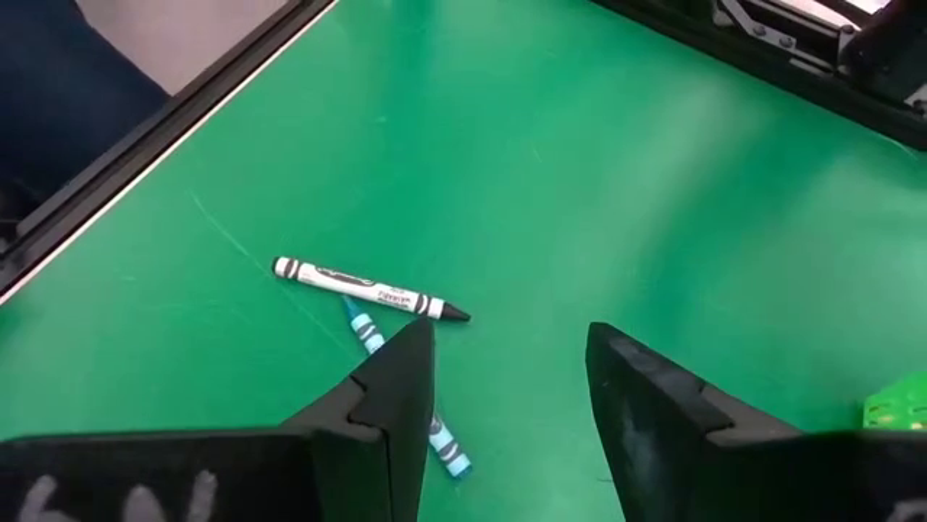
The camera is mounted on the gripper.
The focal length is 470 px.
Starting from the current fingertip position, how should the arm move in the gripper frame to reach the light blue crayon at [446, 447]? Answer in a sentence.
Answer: In the end effector's own frame, reaching the light blue crayon at [446, 447] takes a move of 2.0 cm to the left, 8.2 cm down and 5.7 cm forward.
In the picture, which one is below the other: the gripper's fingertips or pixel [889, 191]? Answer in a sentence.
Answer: The gripper's fingertips appear below pixel [889, 191] in the picture.
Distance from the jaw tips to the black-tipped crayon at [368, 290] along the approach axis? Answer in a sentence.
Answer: The approach-axis offset between the TCP and the black-tipped crayon at [368, 290] is 10.1 cm.
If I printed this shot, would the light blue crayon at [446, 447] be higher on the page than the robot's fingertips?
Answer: No.
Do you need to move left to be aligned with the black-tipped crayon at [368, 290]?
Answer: yes
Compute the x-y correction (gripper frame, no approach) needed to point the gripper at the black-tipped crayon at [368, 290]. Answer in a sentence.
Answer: The sideways and vertical offset from the gripper's axis to the black-tipped crayon at [368, 290] is 5.7 cm to the left and 3.1 cm down.
